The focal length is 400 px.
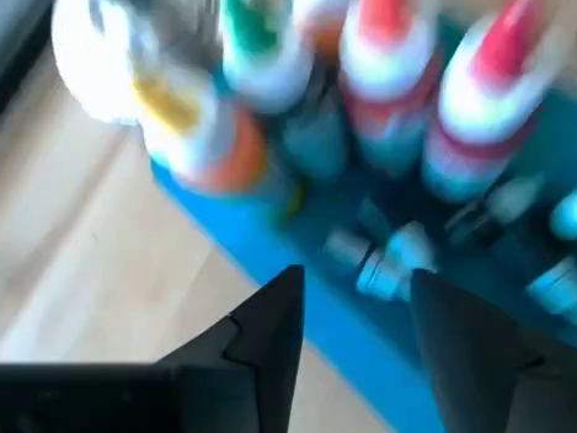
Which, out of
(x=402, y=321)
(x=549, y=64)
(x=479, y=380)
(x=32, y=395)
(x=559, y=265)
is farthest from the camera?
(x=402, y=321)

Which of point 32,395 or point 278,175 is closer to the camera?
point 32,395

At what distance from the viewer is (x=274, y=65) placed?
0.127 m

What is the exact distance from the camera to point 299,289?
0.088m

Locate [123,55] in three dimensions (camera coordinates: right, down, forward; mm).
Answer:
(-87, -85, 220)

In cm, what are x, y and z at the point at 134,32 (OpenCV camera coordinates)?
(-7.9, -9.5, 21.4)

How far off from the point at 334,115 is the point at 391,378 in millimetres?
122

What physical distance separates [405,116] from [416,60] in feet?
0.079

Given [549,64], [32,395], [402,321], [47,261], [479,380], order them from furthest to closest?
[47,261] > [402,321] > [549,64] > [479,380] > [32,395]

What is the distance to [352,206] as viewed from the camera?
0.672 ft

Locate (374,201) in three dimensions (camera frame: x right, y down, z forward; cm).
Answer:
(4.4, -0.8, 20.1)

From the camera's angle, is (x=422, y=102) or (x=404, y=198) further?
(x=404, y=198)

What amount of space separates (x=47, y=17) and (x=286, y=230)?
23.1 cm

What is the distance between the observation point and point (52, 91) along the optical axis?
287 mm

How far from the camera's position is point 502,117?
0.353 ft

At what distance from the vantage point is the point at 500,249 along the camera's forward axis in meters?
0.173

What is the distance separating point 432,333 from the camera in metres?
0.087

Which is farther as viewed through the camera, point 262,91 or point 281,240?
point 281,240

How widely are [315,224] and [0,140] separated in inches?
9.15

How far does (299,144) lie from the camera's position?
0.164 metres

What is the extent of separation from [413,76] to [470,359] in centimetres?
8.7

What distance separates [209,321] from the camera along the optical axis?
0.719 ft

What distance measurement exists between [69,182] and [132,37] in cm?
10.5
